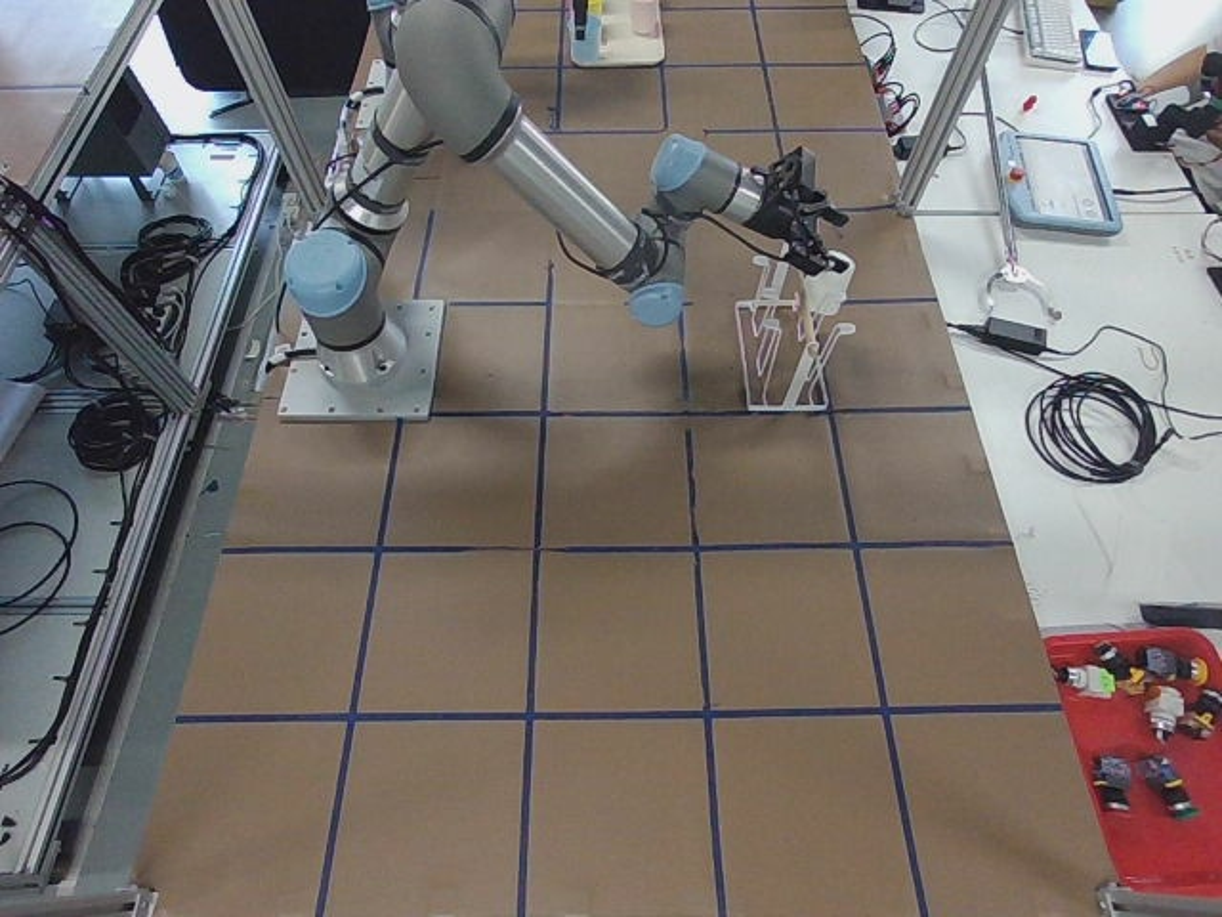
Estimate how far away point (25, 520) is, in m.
1.798
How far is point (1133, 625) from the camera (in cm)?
106.2
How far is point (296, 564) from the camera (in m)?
1.054
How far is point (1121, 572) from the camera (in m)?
1.107
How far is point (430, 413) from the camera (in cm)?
118.2
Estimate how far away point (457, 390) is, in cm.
121.1
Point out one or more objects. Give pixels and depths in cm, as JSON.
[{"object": "white keyboard", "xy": [1056, 41], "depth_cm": 176.2}, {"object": "aluminium frame post", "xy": [980, 39], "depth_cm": 109.8}, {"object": "teach pendant tablet", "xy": [1051, 184], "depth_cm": 152.2}, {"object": "coiled black cable", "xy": [1091, 428], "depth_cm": 123.4}, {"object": "black power brick", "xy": [1018, 335], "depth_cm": 133.1}, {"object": "white wire cup rack", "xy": [781, 371], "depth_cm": 120.7}]
